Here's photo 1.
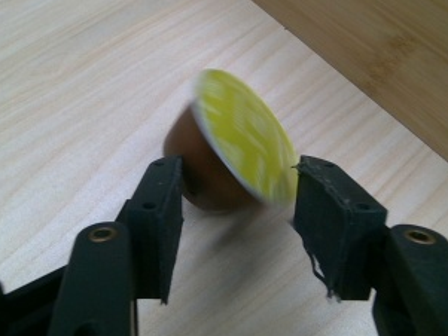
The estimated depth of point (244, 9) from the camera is 18.3 cm.
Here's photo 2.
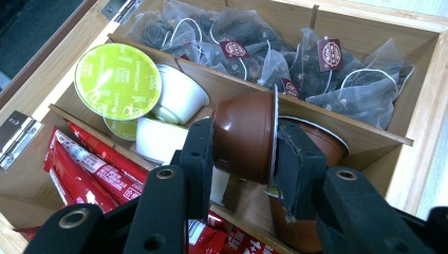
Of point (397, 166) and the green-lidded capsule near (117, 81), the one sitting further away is the green-lidded capsule near (117, 81).
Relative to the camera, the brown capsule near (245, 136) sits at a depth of 9.8 cm.
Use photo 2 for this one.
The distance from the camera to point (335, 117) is 11.9 cm.
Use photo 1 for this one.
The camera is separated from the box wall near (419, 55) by 12.5 cm.
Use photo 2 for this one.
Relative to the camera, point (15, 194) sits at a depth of 16.4 cm.
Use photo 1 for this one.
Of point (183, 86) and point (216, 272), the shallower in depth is point (216, 272).
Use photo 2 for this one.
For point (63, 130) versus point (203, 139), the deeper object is point (63, 130).
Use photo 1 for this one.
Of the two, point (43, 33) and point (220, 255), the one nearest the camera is point (220, 255).
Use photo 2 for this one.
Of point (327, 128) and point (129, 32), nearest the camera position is point (327, 128).
